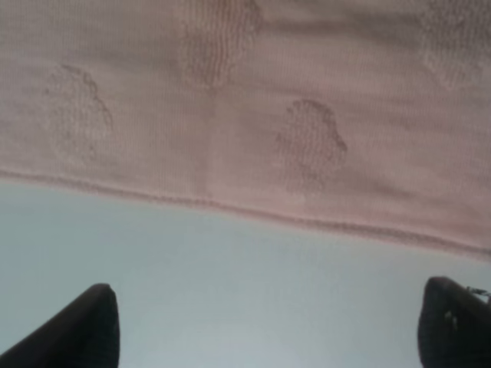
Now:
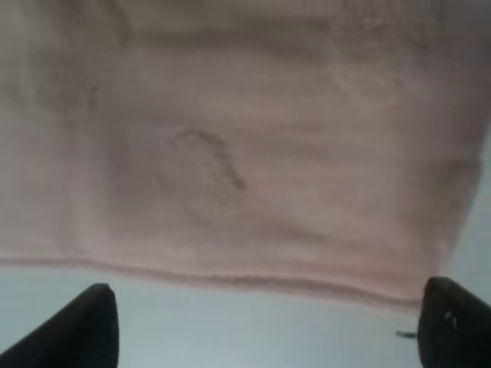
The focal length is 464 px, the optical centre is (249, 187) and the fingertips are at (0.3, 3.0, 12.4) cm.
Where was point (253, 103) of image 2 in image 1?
[357, 80]
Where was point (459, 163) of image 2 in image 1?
out of view
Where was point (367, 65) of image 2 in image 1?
[452, 52]
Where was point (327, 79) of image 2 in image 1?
[418, 62]
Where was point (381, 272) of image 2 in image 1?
[460, 225]
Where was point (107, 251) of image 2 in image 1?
[230, 194]
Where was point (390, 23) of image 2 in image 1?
[469, 20]
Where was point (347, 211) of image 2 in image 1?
[431, 173]
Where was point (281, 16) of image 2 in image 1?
[382, 12]
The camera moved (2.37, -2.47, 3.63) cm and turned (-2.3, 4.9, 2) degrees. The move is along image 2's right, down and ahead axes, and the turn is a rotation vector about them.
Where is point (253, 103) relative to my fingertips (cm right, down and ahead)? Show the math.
In image 1: (357, 80)
Lens distortion: small
With the camera's turn undone = (357, 80) rotated by (2.3, -4.9, -2) degrees = (313, 59)
Shift in x = 313 - 253 = 60 px
Pixels from centre = 313 - 249 = 64 px
Depth = (focal length * move right - pixels from centre * move ahead) / shift = (464 * 2.37 - 64 * 3.63) / 60 = (1099.68 - 232.32) / 60 = 867.36 / 60 = 14.5 cm
Right of the camera = (x - centre x) * depth / focal length = (253 - 249) * 14.5 / 464 = 0.1 cm
Down from the camera = (y - centre y) * depth / focal length = (103 - 187) * 14.5 / 464 = -2.6 cm
From the fingertips = (right, down, depth) - fingertips = (0.1, -2.6, 14.5) - (0.3, 3.0, 12.4) = (-0.2, -5.6, 2.1) cm
Between the fingers? no
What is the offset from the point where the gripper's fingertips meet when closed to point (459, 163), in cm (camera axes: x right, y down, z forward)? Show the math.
In image 1: out of view, so can't triangulate
Estimated depth: about 15.3 cm
Right of the camera = (x - centre x) * depth / focal length = (459 - 249) * 15.3 / 464 = 6.9 cm
Down from the camera = (y - centre y) * depth / focal length = (163 - 187) * 15.3 / 464 = -0.8 cm
From the fingertips = (right, down, depth) - fingertips = (6.9, -0.8, 15.3) - (0.3, 3.0, 12.4) = (6.6, -3.8, 2.9) cm
Between the fingers? no
